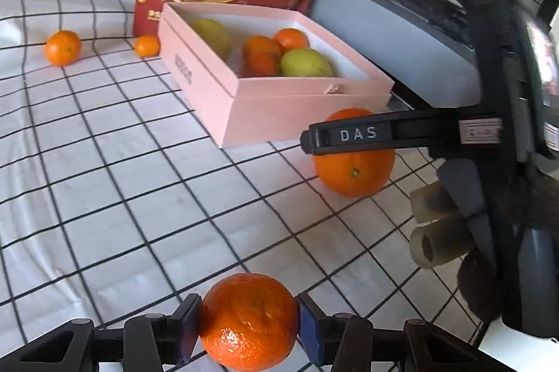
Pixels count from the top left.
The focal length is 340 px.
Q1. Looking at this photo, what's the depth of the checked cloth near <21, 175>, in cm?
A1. 21.3 cm

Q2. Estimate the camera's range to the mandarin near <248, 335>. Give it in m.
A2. 0.121 m

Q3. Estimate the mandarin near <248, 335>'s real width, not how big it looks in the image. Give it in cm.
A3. 3.8 cm

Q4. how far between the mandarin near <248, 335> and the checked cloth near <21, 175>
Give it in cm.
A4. 21.0 cm

